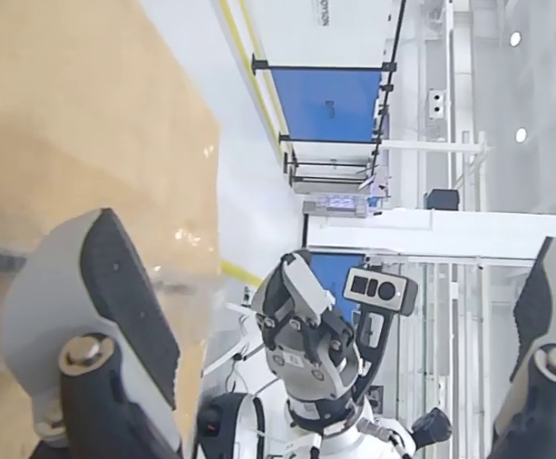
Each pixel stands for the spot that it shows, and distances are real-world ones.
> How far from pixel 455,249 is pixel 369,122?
About 2.52 m
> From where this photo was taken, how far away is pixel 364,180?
About 6.46 m
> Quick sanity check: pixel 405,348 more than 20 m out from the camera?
No
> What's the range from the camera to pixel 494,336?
About 6.34 m
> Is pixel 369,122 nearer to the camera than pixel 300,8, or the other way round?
Pixel 300,8
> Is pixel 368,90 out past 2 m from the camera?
Yes
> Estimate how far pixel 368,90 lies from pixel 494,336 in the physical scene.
About 4.59 m
